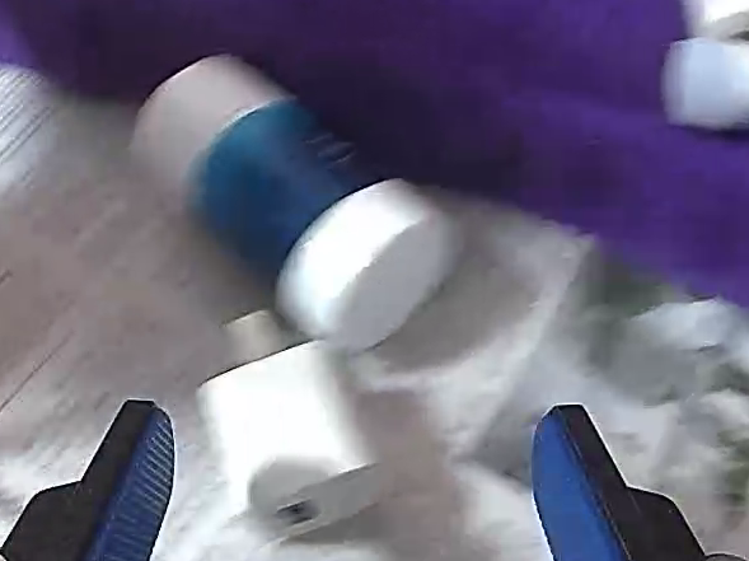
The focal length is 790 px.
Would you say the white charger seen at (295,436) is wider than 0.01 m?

yes

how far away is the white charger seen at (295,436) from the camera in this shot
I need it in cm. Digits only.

13.9

